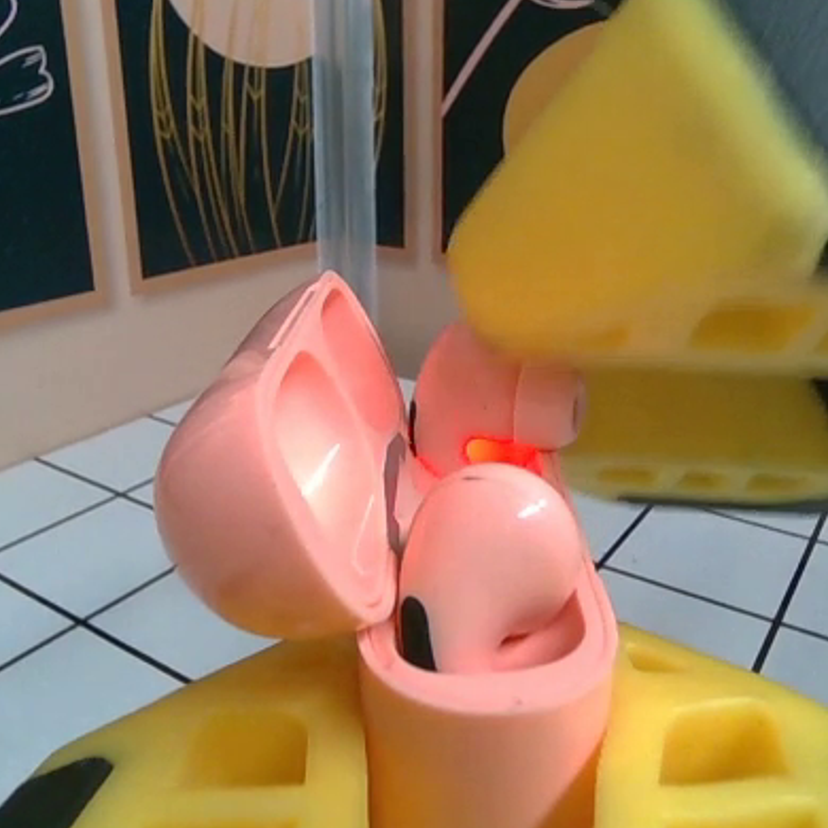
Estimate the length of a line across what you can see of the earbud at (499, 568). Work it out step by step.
True size ≈ 1.5 cm
Edge pixels: (402, 564), (580, 573)
Size in the image = √((580 − 402)² + (573 − 564)²) = 178 px
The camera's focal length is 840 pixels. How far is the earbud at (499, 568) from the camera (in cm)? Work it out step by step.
Depth = focal length × true size ÷ size in the image = 840 × 1.5 ÷ 178 = 7.1 cm
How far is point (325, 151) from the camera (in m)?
0.81
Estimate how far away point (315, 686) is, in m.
0.07
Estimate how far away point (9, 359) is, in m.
0.58
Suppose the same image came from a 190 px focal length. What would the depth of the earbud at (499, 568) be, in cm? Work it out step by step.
Depth = focal length × true size ÷ size in the image = 190 × 1.5 ÷ 178 = 1.6 cm
